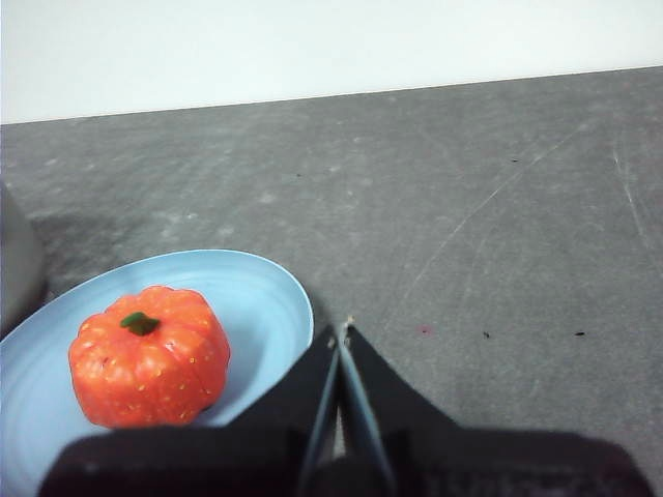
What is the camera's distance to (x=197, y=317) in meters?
0.25

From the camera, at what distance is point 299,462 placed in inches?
2.72

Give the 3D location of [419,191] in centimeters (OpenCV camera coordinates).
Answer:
(7.6, -5.4, 44.7)

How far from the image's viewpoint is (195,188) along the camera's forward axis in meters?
0.52

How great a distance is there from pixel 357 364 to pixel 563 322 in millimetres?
228

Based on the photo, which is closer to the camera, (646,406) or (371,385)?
(371,385)

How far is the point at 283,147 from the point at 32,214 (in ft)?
0.94

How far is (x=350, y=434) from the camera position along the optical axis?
107mm

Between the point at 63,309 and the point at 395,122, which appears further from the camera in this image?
the point at 395,122

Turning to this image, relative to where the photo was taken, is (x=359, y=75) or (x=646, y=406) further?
(x=359, y=75)

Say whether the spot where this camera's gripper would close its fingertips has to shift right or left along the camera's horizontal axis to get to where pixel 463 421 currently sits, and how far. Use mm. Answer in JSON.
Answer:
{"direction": "right", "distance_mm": 64}

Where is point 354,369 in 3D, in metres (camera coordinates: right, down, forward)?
(0.003, 0.026, 0.100)

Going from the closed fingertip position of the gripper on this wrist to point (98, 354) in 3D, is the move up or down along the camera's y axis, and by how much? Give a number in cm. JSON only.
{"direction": "down", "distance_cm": 2.7}

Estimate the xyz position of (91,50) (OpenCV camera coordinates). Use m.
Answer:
(-0.404, -0.321, 0.764)

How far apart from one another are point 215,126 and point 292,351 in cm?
49.1

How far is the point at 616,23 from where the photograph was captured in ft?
2.12

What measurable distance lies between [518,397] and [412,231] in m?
0.17

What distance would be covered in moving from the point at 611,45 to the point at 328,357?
74.5cm

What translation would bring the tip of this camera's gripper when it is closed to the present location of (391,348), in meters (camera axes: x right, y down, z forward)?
(0.032, 0.037, 0.154)

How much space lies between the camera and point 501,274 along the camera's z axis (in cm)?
33.1

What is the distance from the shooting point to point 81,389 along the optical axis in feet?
0.74

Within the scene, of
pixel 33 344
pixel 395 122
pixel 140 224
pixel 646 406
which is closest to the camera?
pixel 646 406

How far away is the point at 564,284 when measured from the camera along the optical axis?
0.32 meters

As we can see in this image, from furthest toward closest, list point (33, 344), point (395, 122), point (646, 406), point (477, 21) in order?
1. point (477, 21)
2. point (395, 122)
3. point (33, 344)
4. point (646, 406)

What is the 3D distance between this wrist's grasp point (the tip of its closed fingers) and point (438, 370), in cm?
15.4

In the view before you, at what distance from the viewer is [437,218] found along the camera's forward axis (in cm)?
40.2

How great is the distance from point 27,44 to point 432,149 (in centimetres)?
70.4
